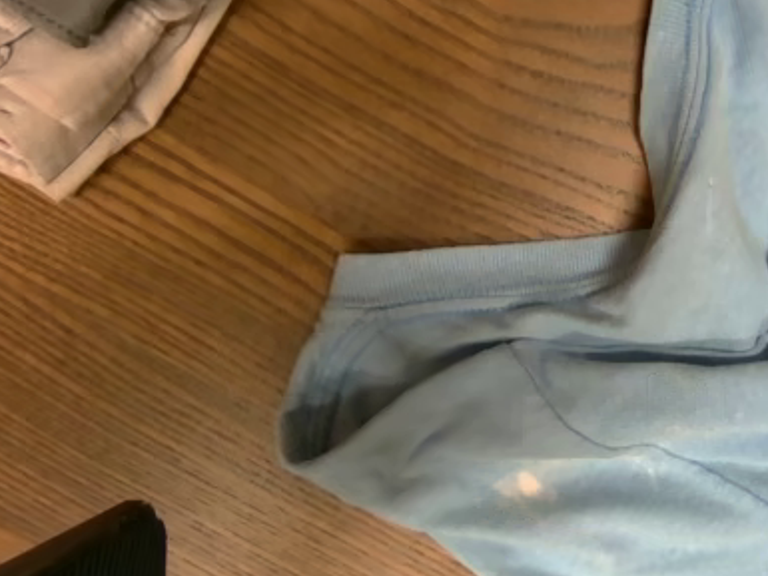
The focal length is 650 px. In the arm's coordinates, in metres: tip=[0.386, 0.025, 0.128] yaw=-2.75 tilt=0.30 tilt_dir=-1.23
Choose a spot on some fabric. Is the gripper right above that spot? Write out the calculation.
Fabric: at (599, 399)
Spot straight below the gripper: (465, 349)
Error right in the picture ≈ 0.047 m
Error up in the picture ≈ -0.017 m
Picture right, in the arm's axes = (cos(yaw), sin(yaw)) = (cos(-2.75), sin(-2.75)) = (-0.924, -0.382)
Picture up, in the arm's axes = (-sin(yaw), cos(yaw)) = (0.382, -0.924)
Move = error right · picture right + error up · picture up = 0.047 · (-0.924, -0.382) + (-0.017) · (0.382, -0.924) = (-0.050, -0.002) m
New position = tip + move = (0.386, 0.025) + (-0.050, -0.002) = (0.336, 0.023) m
Distance to move = √((-0.050)² + (-0.002)²) = 0.050 m
Lined up (within 0.02 m)? 0.050 ≥ 0.02, so no
